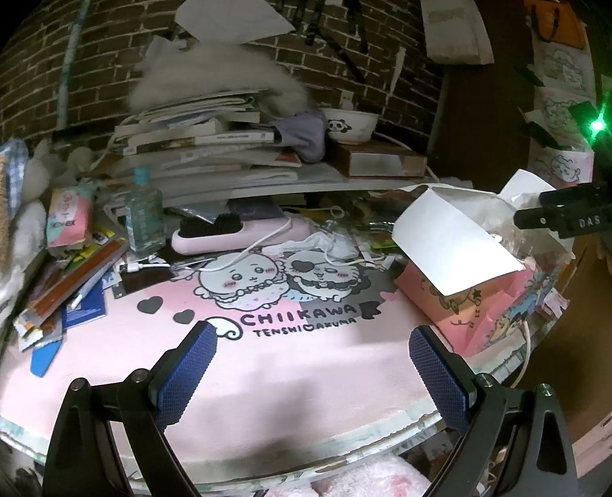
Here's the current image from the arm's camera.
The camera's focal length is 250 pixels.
(1) how far is the spot at (519, 313) from the spot at (181, 140) in real life
Solution: The distance of the spot at (181, 140) from the spot at (519, 313) is about 512 mm.
(2) Based on this photo, what's the distance between the spot at (324, 160) and the spot at (137, 110)?
Solution: Between the spot at (324, 160) and the spot at (137, 110), the distance is 371 mm.
(3) Give the depth of the spot at (519, 313) relative to the camera.
Solution: From where the picture was taken, the spot at (519, 313) is about 197 mm away.
(4) Range to the spot at (181, 140)?
Solution: Relative to the camera, the spot at (181, 140) sits at a depth of 327 mm.
